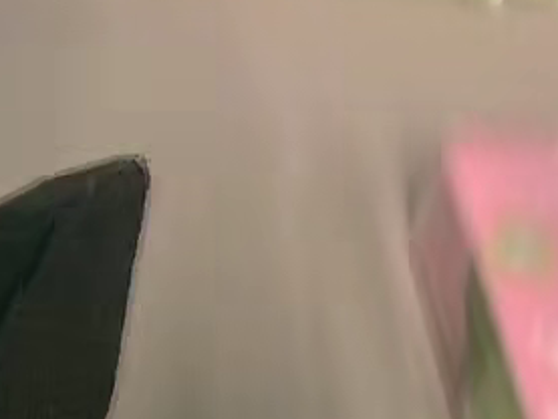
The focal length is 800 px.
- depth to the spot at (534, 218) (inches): 9.7
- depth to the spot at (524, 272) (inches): 9.0
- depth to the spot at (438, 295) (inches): 10.6
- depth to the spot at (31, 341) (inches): 2.7
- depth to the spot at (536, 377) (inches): 8.0
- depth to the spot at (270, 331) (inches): 10.6
